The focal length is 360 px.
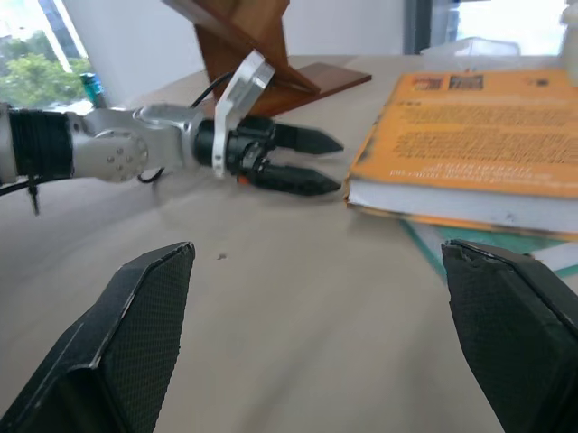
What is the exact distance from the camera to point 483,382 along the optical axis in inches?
3.02

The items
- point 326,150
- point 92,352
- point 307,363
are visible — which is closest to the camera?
point 92,352

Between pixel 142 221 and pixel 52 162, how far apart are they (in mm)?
94

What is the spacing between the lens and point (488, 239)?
0.218 meters

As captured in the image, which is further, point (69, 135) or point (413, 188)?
point (69, 135)

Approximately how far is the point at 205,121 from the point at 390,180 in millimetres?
191

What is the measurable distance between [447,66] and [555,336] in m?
0.509

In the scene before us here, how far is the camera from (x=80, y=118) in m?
0.299

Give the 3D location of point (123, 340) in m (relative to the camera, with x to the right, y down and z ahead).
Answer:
(-0.028, 0.022, 0.061)

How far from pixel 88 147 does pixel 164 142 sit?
64mm

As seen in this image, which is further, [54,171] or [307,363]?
[54,171]

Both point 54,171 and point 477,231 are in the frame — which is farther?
point 54,171

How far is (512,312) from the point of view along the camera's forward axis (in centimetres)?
6.8

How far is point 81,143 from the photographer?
289 mm

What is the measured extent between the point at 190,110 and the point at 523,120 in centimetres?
28.1

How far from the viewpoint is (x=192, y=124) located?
12.91 inches

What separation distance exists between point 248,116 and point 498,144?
0.706 feet

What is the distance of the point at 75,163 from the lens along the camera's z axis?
29.3cm

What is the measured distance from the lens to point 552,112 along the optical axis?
0.864ft

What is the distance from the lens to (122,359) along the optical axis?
0.198 ft

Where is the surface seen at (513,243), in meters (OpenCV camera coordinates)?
(0.137, 0.016, 0.210)

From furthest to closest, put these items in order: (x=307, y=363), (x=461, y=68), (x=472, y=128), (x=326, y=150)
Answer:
1. (x=461, y=68)
2. (x=326, y=150)
3. (x=472, y=128)
4. (x=307, y=363)

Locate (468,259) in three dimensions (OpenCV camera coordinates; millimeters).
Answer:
(45, 10, 85)
